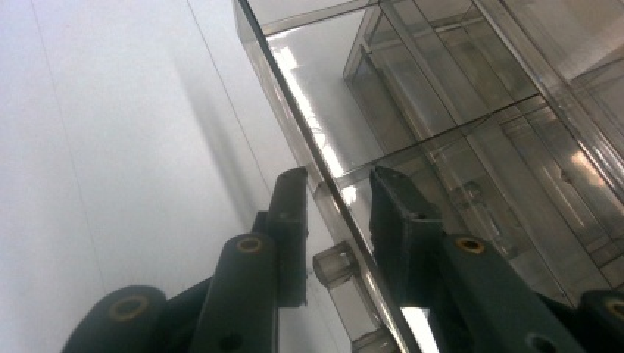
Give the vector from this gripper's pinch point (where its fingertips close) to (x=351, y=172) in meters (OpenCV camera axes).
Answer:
(0.015, -0.008, 0.078)

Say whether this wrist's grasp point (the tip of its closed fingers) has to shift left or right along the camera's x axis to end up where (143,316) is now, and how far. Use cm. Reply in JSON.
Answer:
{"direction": "left", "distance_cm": 3.7}

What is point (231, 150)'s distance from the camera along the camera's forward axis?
0.187 metres

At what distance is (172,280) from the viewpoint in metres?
0.160

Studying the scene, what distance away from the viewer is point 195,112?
0.631 feet

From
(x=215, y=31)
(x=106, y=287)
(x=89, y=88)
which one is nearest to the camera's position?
(x=106, y=287)

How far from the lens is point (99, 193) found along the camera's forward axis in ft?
0.556

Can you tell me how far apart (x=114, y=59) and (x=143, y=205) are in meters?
0.098

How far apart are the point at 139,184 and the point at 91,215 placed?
2.7cm

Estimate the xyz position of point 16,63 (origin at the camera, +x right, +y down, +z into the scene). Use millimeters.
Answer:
(-174, -66, 188)

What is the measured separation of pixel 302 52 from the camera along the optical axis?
21.6cm

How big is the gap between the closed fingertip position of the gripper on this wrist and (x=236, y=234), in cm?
8.1

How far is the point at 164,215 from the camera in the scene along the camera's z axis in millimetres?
170

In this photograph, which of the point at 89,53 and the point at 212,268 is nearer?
the point at 212,268

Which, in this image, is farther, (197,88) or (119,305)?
(197,88)

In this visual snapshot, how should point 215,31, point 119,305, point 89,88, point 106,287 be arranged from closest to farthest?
point 119,305
point 106,287
point 89,88
point 215,31

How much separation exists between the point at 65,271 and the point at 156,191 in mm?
55

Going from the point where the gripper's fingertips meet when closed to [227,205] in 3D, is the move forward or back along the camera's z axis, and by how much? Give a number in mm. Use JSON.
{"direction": "forward", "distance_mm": 64}

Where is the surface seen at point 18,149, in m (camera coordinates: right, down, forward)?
(-0.158, -0.014, 0.172)

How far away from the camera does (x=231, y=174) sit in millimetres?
183

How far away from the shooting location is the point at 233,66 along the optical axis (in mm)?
207

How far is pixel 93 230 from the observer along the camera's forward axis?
0.163 metres

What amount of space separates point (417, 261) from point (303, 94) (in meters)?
0.152

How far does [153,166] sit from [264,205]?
65 millimetres

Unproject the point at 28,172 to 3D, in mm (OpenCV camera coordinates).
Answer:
(-150, -2, 168)

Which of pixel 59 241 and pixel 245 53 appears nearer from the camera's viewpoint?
pixel 59 241

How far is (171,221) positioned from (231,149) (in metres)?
0.052
